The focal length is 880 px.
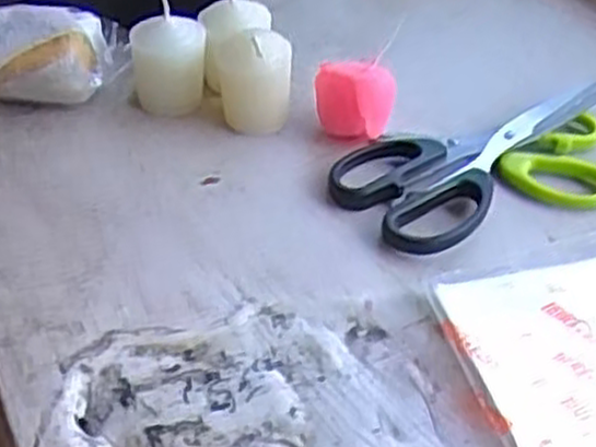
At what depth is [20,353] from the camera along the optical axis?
33.7 cm

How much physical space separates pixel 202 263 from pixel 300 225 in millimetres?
49

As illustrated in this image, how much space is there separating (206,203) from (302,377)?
0.351ft

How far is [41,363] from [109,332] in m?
0.03

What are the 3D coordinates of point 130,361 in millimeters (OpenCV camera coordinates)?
(-65, 53, 337)

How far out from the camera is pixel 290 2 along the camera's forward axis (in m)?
0.54

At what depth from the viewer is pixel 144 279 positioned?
1.205 ft

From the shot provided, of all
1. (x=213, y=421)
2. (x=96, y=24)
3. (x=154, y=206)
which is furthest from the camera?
(x=96, y=24)

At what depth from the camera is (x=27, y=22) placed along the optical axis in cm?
46.4

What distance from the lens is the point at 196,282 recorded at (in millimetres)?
364

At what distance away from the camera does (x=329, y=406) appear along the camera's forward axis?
32.7 cm

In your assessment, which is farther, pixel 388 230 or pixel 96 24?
pixel 96 24

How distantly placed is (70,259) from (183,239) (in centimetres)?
4.9

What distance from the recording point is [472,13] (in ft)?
1.79

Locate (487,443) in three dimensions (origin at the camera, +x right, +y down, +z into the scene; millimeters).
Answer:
(66, 77, 312)

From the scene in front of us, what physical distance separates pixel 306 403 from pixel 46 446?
0.312ft

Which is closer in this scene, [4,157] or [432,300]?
[432,300]

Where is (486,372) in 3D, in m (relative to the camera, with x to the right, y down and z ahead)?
(0.069, 0.054, 0.326)

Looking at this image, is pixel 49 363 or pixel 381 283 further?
pixel 381 283

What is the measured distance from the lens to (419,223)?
0.40m

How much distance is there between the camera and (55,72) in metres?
0.43

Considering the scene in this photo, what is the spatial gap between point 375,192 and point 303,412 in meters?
0.12

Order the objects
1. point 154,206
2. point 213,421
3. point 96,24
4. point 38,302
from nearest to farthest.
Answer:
point 213,421, point 38,302, point 154,206, point 96,24
